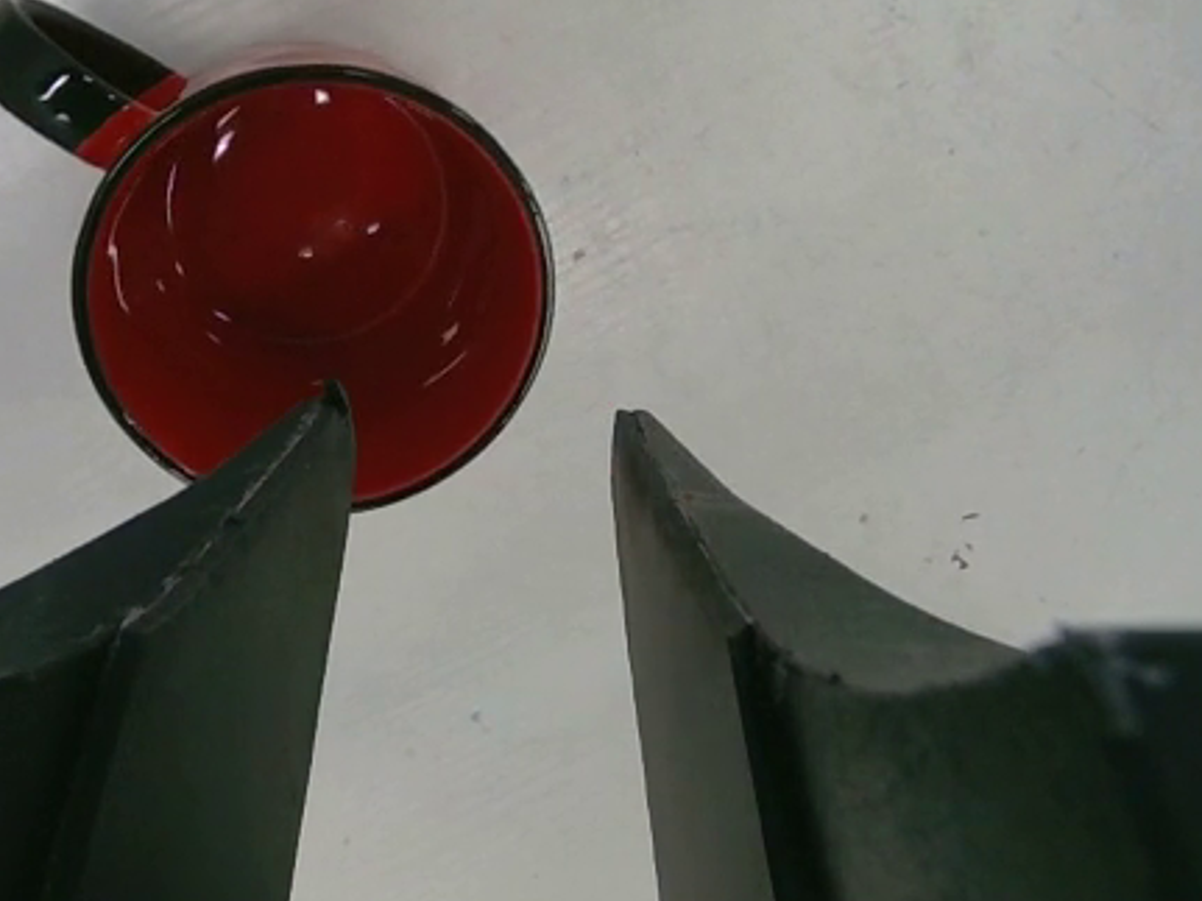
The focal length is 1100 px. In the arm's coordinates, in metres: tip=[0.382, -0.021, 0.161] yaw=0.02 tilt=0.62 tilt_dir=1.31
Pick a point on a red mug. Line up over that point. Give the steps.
Red mug: at (305, 221)
Where the gripper would land: (392, 208)
Gap right in the image ≈ -0.022 m
Gap up in the image ≈ -0.003 m
Image right, in the arm's axes = (cos(yaw), sin(yaw)) = (cos(0.02), sin(0.02)) = (1.000, 0.020)
Image up, in the arm's axes = (-sin(yaw), cos(yaw)) = (-0.020, 1.000)
Move = gap right × image right + gap up × image up = -0.022 × (1.000, 0.020) + (-0.003) × (-0.020, 1.000) = (-0.022, -0.003) m
Target = tip + move = (0.382, -0.021) + (-0.022, -0.003) = (0.360, -0.024) m
Distance to move = √((-0.022)² + (-0.003)²) = 0.022 m
Lined up to begin with (within 0.02 m)? 0.022 ≥ 0.02, so no
